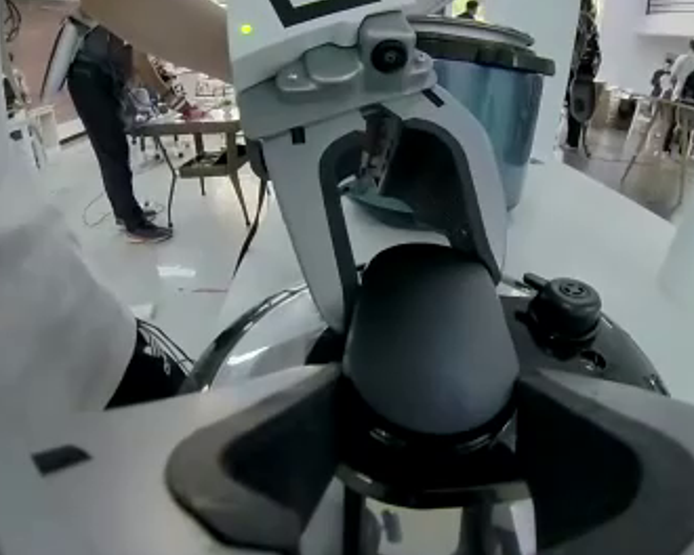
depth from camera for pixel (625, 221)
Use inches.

13.7 inches.

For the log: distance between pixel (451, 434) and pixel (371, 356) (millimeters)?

34 millimeters.

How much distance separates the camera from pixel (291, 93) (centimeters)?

13.3 centimeters.

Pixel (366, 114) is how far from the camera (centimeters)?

15.0 centimeters.

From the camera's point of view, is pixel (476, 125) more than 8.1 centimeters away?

Yes.

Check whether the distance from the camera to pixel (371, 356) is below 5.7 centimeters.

No.

